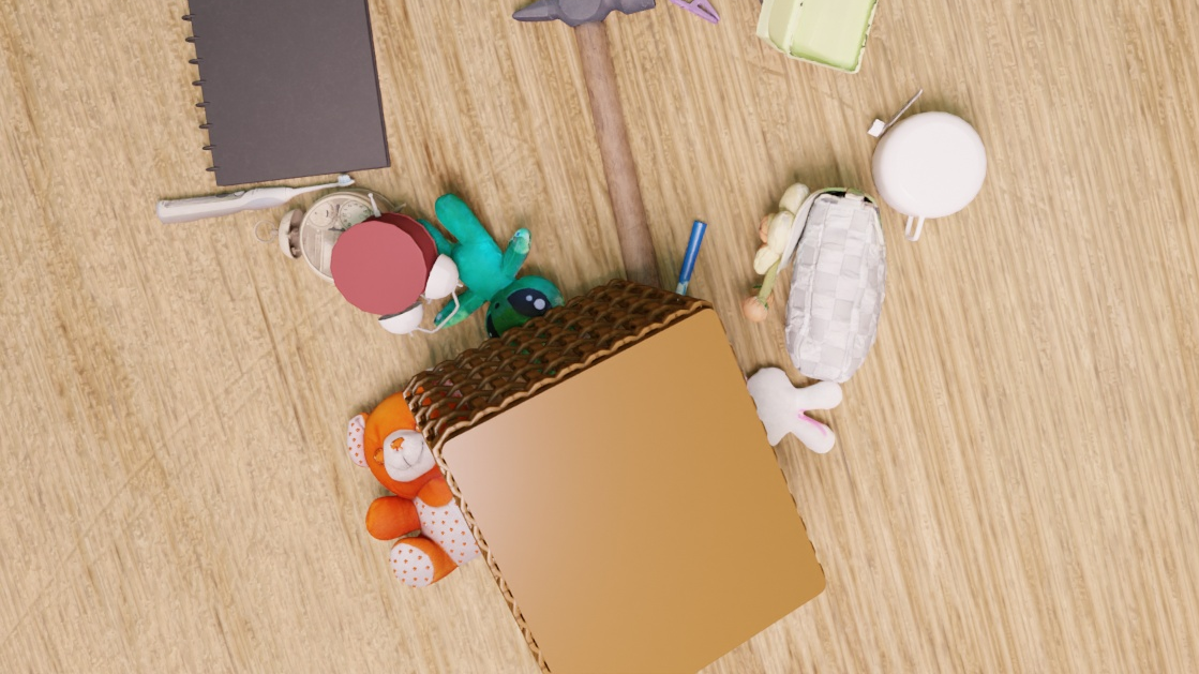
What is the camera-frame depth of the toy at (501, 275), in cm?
90.0
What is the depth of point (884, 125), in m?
0.818
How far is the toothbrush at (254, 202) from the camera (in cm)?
91.6
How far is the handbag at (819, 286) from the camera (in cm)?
87.5
